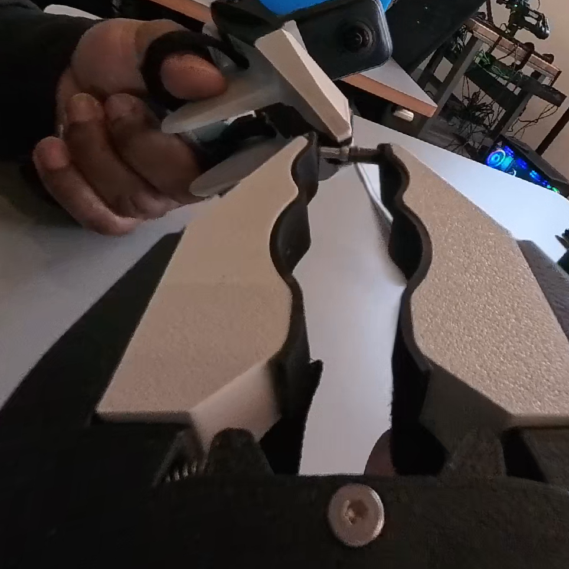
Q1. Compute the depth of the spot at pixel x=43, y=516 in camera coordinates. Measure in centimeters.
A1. 6

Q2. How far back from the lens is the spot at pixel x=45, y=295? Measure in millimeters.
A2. 221

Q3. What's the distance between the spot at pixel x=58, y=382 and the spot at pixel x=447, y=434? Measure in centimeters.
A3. 6

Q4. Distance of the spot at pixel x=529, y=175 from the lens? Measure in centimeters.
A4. 235

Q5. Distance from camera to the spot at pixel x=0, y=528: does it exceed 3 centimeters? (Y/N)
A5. Y

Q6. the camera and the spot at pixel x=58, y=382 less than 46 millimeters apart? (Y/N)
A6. N

